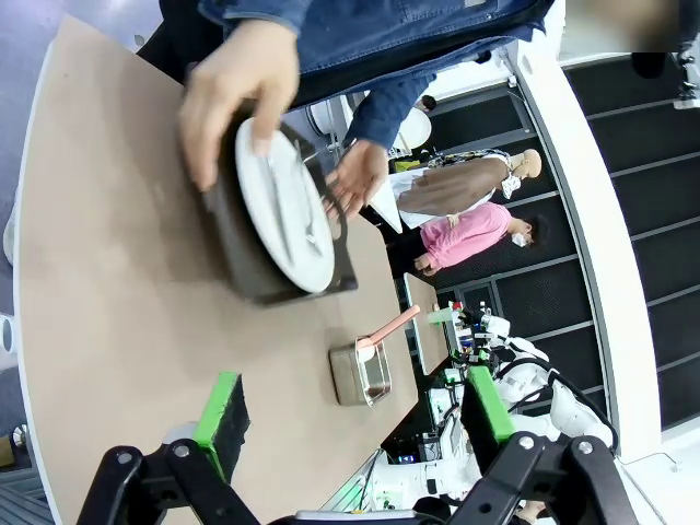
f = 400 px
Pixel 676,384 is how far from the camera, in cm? ~324.1 cm
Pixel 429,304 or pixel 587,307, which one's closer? pixel 429,304
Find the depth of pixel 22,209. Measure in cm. ~22.3 cm
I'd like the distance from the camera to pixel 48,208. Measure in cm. ~24.8 cm
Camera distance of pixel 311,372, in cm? ~60.6 cm
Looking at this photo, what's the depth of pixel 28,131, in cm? ~23.3 cm
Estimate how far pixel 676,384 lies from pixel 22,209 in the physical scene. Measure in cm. ~512.9 cm
